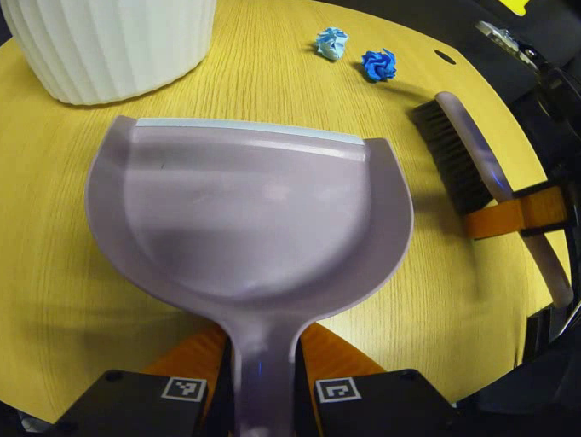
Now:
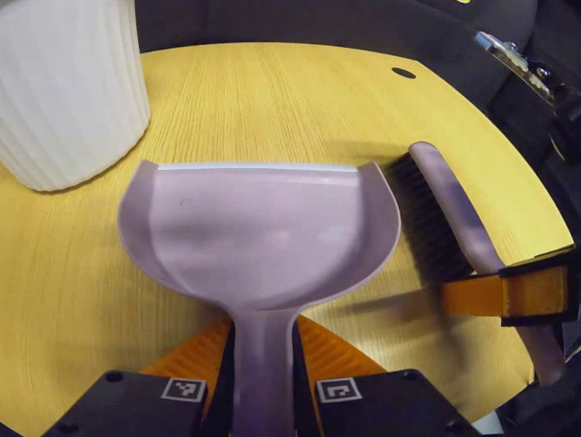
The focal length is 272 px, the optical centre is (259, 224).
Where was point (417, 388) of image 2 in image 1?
on the gripper
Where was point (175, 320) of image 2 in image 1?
hidden
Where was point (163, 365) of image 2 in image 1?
on the gripper
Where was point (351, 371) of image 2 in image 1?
on the gripper
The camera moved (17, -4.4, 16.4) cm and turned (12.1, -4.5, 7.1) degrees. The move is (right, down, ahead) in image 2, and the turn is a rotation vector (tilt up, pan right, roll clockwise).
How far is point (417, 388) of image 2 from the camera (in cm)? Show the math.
Same point in image 1: it moves with the camera, so can't triangulate
Depth ≈ 6.5 cm
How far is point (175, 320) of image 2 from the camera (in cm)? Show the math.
Same point in image 1: hidden, so can't triangulate
Depth ≈ 15.5 cm
